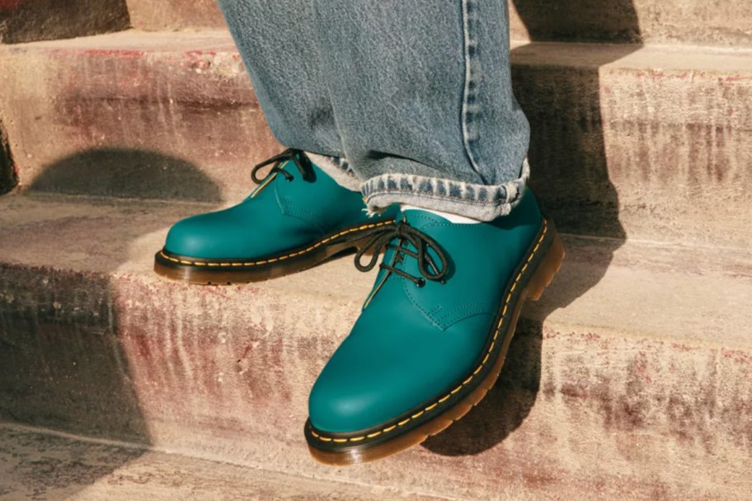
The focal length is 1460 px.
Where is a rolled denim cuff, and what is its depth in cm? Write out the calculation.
Location: (446, 194)
Edges: (362, 191), (520, 196)
Span in the image = sqrt((520 - 362)^2 + (196 - 191)^2) = 158 px
Real span ≈ 13.2 cm
Distance from the camera = focal length * real span / span in the image = 1460 * 13.2 / 158 = 122.0 cm
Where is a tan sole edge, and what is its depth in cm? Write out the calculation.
Location: (474, 395)
Edges: (333, 465), (563, 257)
Span in the image = sqrt((563 - 333)^2 + (465 - 257)^2) = 310 px
Real span ≈ 25.4 cm
Distance from the camera = focal length * real span / span in the image = 1460 * 25.4 / 310 = 119.6 cm
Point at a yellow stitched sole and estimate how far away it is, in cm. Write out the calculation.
Location: (255, 267)
Edges: (157, 273), (392, 222)
Span in the image = sqrt((392 - 157)^2 + (273 - 222)^2) = 240 px
Real span ≈ 22.6 cm
Distance from the camera = focal length * real span / span in the image = 1460 * 22.6 / 240 = 137.5 cm
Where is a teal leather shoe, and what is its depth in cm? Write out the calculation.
Location: (428, 330)
Edges: (321, 461), (534, 199)
Span in the image = sqrt((534 - 321)^2 + (461 - 199)^2) = 338 px
Real span ≈ 28.0 cm
Distance from the camera = focal length * real span / span in the image = 1460 * 28.0 / 338 = 120.9 cm
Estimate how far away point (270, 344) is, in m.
1.358
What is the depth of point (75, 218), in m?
1.622
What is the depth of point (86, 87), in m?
1.659
